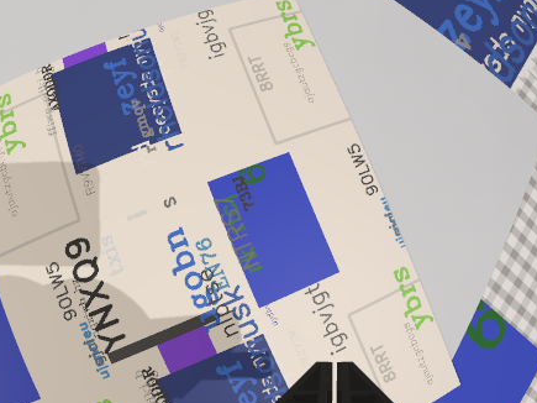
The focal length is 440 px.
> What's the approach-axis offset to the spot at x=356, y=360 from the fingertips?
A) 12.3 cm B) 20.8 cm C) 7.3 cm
C)
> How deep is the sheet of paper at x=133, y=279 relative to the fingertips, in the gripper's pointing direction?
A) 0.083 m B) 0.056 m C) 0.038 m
B)
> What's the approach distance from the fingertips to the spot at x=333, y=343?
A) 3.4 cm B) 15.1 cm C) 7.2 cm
C)
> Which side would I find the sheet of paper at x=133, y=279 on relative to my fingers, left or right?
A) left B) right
A)
